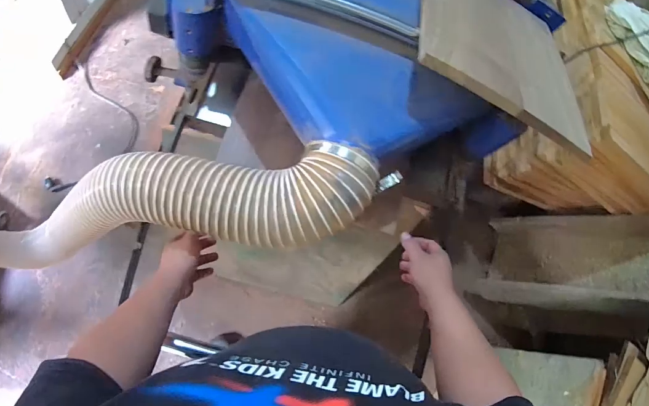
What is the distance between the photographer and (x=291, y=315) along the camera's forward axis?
1422 millimetres

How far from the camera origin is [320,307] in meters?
1.394

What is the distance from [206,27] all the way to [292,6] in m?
0.168

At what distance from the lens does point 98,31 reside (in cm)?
149.0

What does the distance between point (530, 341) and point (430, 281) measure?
4.317 feet

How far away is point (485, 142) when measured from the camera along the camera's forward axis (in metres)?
0.717

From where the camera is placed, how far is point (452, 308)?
514 millimetres

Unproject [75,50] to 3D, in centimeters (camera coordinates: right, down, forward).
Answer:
(-111.8, -73.1, 136.4)

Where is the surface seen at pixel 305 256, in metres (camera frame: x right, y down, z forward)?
(-0.062, 0.174, 1.220)

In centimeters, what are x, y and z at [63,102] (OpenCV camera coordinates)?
(-115.6, -48.4, 137.1)

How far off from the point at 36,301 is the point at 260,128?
125.1cm

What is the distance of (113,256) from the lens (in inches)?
50.67

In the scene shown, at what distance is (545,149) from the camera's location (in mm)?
1082

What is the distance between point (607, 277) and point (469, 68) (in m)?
1.270

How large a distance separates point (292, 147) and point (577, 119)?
51.3cm

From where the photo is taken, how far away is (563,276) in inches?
52.82

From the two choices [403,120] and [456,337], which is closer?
[456,337]

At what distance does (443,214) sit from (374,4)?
1.288 metres

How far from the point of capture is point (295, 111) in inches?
20.81

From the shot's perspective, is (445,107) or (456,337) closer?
(456,337)
